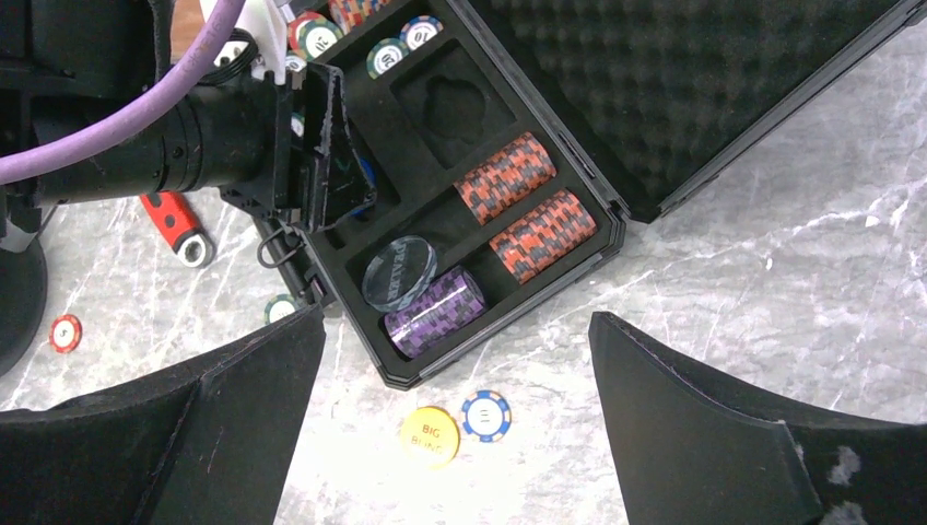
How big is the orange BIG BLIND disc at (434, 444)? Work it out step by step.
Real span: about 5.1 cm
Edges: (416, 409), (445, 465)
Apparent span = sqrt((445 - 416)^2 + (465 - 409)^2) = 63 px
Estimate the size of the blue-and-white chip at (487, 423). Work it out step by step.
Real span: about 4.1 cm
Edges: (485, 389), (489, 442)
Apparent span = sqrt((489 - 485)^2 + (442 - 389)^2) = 53 px
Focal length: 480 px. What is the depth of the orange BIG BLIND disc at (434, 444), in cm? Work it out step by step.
Depth = focal length * real span / apparent span = 480 * 5.1 / 63 = 38.9 cm
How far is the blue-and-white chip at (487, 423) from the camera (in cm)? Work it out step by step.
Depth = focal length * real span / apparent span = 480 * 4.1 / 53 = 37.1 cm
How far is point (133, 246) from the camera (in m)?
0.489
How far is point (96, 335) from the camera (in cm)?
48.6
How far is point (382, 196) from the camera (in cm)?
38.2
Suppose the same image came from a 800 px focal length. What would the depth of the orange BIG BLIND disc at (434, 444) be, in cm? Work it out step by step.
Depth = focal length * real span / apparent span = 800 * 5.1 / 63 = 64.8 cm
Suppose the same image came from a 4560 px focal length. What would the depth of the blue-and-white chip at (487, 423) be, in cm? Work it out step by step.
Depth = focal length * real span / apparent span = 4560 * 4.1 / 53 = 352.8 cm
